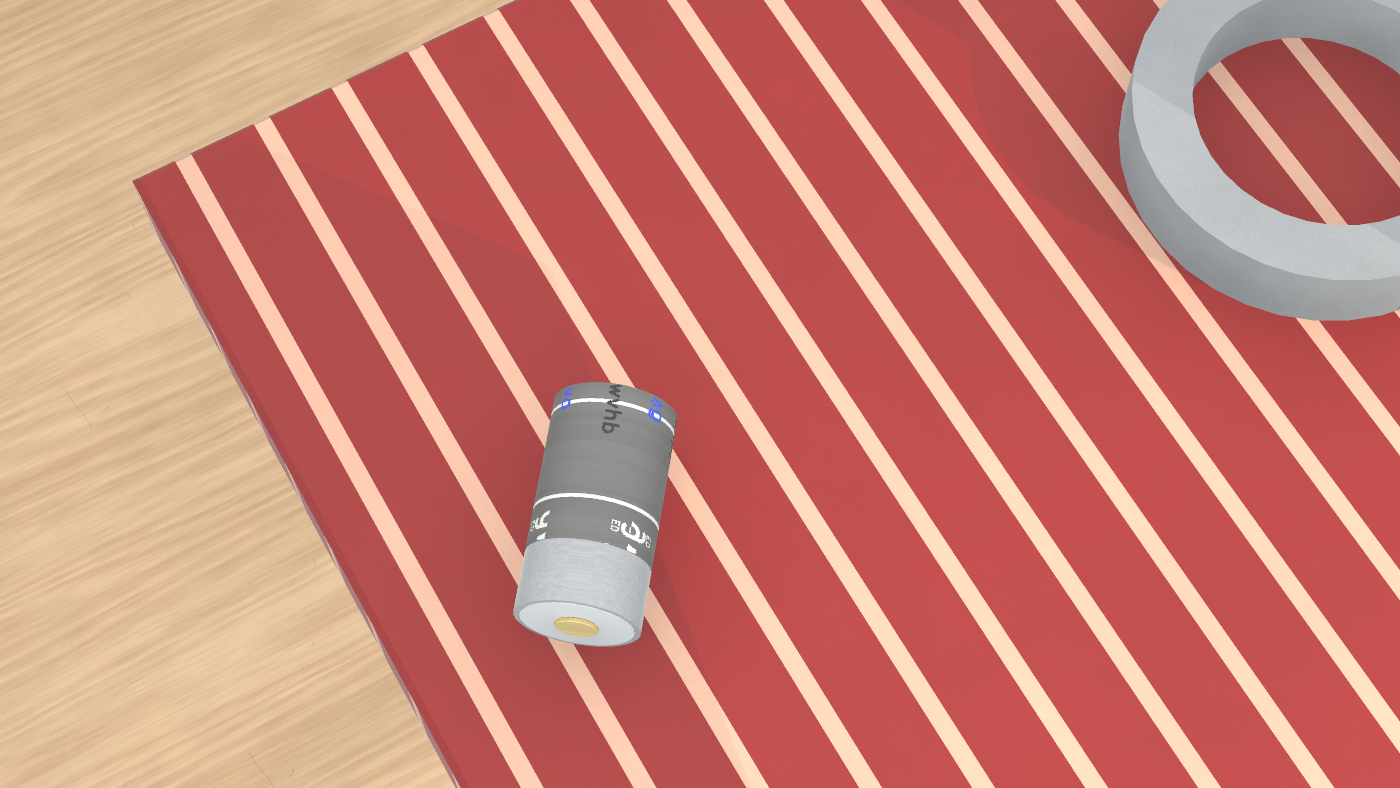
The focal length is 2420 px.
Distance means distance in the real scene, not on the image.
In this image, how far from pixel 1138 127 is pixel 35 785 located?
880 millimetres

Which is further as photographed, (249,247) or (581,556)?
(249,247)

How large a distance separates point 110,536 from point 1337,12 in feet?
2.956

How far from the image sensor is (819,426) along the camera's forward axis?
2.150 ft

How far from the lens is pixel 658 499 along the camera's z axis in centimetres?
62.3

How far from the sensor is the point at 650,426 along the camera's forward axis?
624 millimetres

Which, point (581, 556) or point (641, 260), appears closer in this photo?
point (581, 556)

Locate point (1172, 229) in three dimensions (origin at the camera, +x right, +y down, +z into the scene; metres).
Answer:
(0.130, -0.045, 0.667)

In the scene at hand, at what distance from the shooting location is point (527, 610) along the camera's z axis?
61.0 centimetres

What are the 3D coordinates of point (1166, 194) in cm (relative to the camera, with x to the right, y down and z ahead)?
(12.7, -5.4, 65.9)

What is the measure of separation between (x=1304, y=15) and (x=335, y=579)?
0.820 m

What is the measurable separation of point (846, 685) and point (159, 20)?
1051mm

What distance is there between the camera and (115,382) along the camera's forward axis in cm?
144.2

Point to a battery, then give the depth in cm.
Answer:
(596, 515), 60.9 cm

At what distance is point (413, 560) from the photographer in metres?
0.640

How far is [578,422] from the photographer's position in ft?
2.041

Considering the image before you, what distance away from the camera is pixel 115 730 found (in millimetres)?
1351
